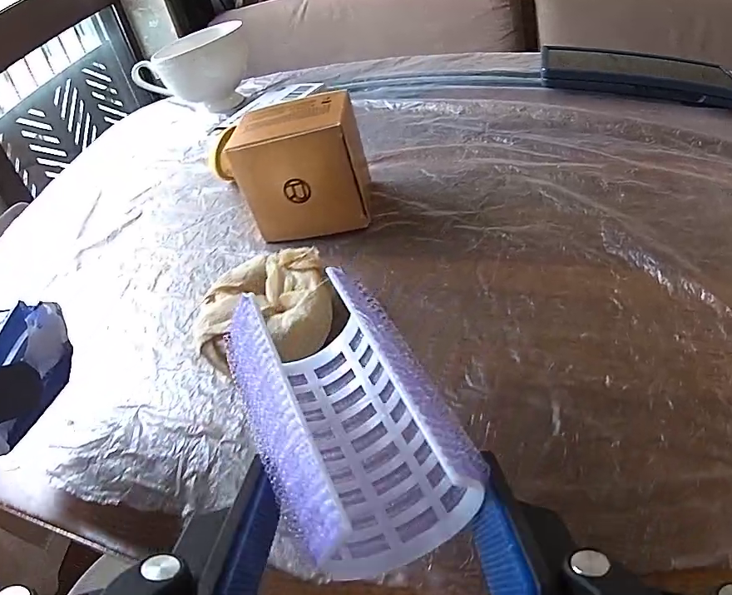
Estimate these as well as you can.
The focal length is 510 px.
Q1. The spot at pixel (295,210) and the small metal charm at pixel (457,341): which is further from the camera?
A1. No small metal charm visible.

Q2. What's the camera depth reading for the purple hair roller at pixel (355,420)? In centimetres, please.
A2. 11.8 cm.

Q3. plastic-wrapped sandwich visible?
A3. Nope.

